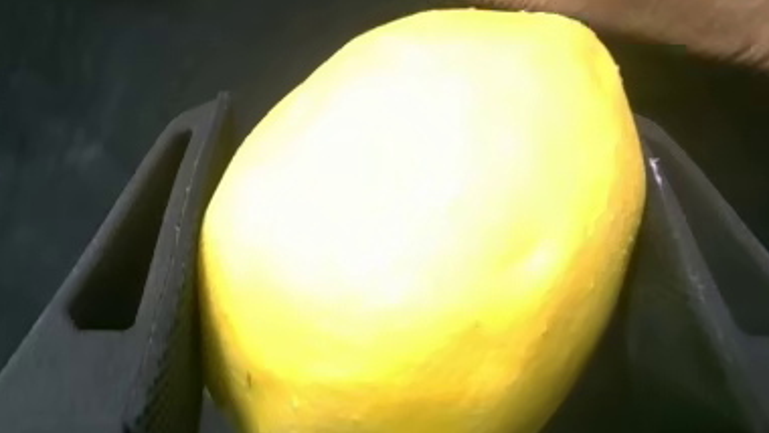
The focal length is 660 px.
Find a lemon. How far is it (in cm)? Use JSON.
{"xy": [423, 217], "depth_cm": 8.0}
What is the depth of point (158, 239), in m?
0.093
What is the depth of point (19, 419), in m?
0.070
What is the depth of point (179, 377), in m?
0.084
